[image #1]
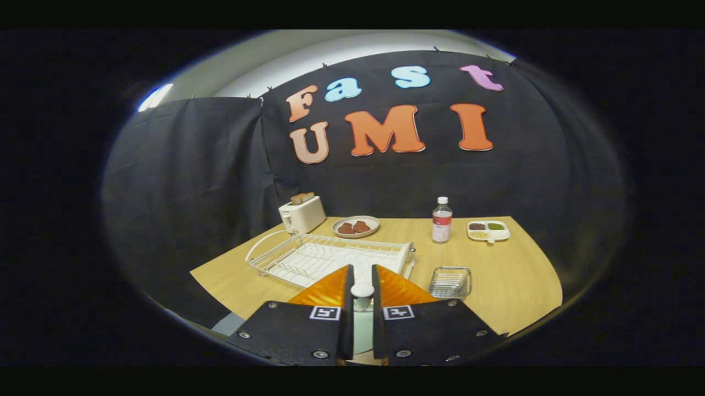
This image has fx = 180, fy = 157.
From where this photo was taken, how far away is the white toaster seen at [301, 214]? ~0.713 metres
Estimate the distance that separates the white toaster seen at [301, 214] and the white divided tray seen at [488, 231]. ~0.712 metres
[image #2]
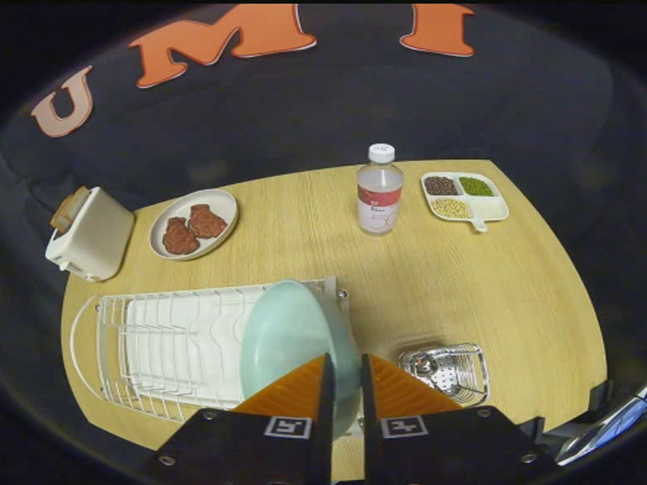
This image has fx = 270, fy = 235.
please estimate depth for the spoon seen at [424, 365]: ~0.282 metres
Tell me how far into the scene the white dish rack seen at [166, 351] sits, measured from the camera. ~0.342 metres
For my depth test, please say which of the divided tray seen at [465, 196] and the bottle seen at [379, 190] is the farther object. the divided tray
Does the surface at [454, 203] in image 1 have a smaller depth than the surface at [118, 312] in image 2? nope
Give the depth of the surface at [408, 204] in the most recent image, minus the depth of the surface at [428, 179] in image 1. -0.288 metres
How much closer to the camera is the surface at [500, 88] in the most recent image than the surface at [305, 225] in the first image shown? 0.369 metres
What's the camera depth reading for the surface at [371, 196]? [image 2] ~0.338 metres
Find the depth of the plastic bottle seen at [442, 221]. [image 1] ~0.485 metres
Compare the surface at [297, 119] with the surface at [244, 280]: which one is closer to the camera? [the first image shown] the surface at [244, 280]
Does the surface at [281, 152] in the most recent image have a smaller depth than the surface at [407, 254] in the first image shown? nope
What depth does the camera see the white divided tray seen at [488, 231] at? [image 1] ~0.485 metres
